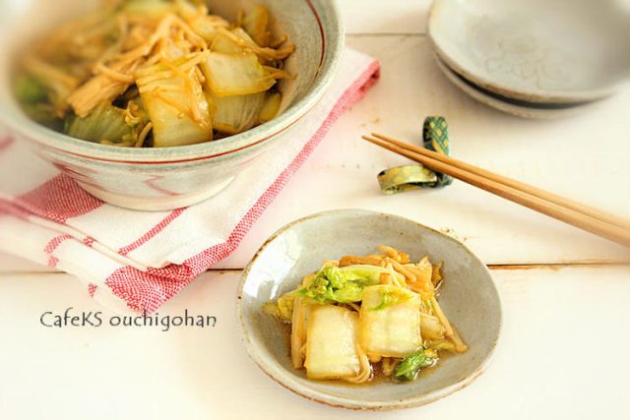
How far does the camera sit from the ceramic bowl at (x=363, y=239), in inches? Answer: 24.4 inches
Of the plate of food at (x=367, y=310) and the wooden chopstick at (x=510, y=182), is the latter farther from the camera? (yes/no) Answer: yes
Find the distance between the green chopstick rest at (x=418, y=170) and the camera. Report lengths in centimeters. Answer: 66.0 centimeters
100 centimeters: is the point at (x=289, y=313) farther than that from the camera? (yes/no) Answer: no
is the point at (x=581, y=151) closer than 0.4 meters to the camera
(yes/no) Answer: no
